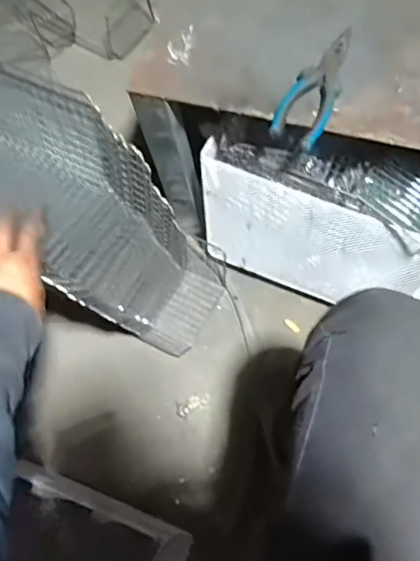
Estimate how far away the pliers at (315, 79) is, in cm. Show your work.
Edge pixels: (349, 27), (273, 137)
Actual size across the view ≈ 15.8 cm
Size in pixels = √((349 − 273)² + (137 − 27)²) = 134 px
Focal length ≈ 510 px
Depth = focal length × actual size / size in pixels = 510 × 15.8 / 134 = 60.1 cm
